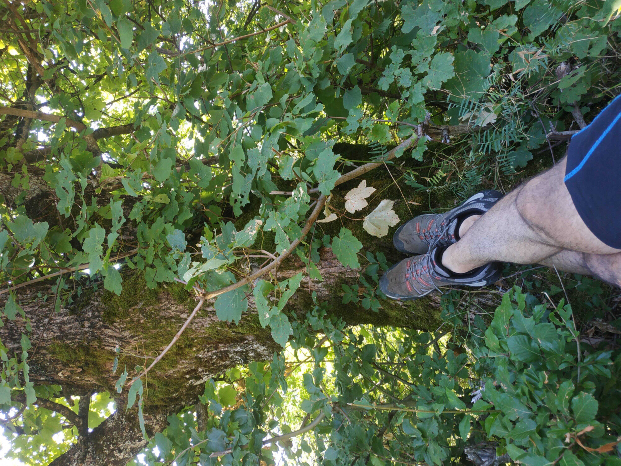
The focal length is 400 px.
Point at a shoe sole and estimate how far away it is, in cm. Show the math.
Location: (474, 284)
Endpoints: (382, 292), (499, 278)
Apparent size = √((499 − 382)² + (292 − 278)²) = 118 px
Physical size ≈ 28.4 cm
Depth = focal length × physical size / apparent size = 400 × 28.4 / 118 = 96.3 cm
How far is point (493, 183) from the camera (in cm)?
104.6
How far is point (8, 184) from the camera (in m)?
1.37
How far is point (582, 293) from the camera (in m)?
0.96
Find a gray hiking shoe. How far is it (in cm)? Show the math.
Location: (430, 276)
Endpoints: (379, 280), (499, 270)
Apparent size = √((499 − 379)² + (280 − 270)²) = 120 px
Physical size ≈ 30.4 cm
Depth = focal length × physical size / apparent size = 400 × 30.4 / 120 = 101.3 cm
